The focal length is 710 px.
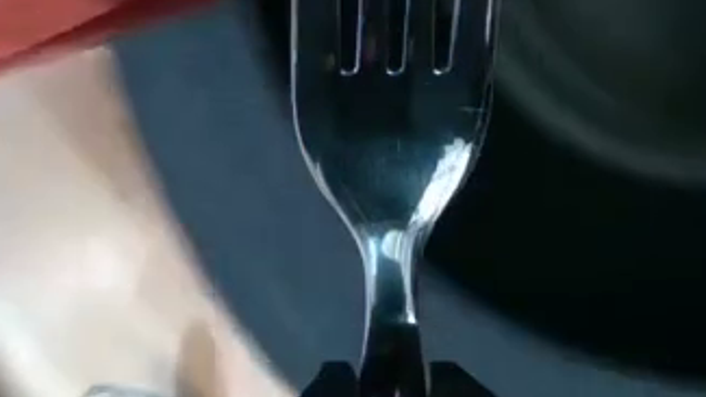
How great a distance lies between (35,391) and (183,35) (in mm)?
274

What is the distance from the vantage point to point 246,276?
0.265 metres

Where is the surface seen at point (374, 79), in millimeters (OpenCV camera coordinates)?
(3, -16, 96)

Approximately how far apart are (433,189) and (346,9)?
27mm

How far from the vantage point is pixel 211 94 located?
0.246m

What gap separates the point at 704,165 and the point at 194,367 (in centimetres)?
22.4

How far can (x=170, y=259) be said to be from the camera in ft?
0.951

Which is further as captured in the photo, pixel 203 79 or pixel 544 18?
pixel 203 79

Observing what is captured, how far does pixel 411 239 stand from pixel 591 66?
0.312ft

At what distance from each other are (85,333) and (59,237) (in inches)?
2.09

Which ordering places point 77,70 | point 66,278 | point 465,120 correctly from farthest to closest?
point 66,278 → point 77,70 → point 465,120

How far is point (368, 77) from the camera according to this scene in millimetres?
96

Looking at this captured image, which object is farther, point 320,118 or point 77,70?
point 77,70

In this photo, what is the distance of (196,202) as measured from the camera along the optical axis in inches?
10.56

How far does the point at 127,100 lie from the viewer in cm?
27.3

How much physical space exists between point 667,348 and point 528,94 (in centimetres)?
7.3

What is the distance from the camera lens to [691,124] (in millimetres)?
160

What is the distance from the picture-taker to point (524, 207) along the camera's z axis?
0.189m

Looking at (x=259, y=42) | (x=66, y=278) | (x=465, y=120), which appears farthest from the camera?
(x=66, y=278)

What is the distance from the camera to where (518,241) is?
0.193 metres

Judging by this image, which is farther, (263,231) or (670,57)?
(263,231)

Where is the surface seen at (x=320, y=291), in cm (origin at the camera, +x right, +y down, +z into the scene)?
(-1.2, 3.3, 24.5)

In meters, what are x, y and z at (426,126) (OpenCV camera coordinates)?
(0.010, -0.009, 0.096)
